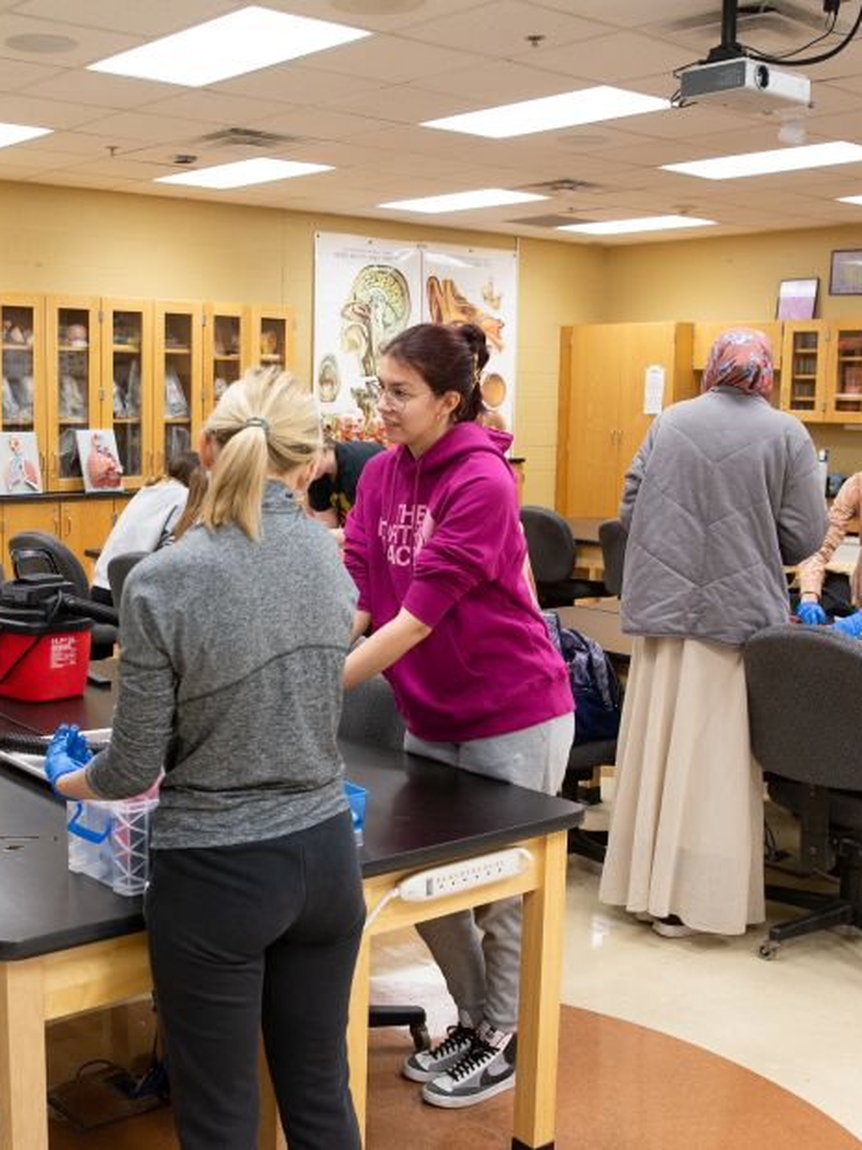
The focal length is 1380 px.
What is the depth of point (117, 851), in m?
2.051
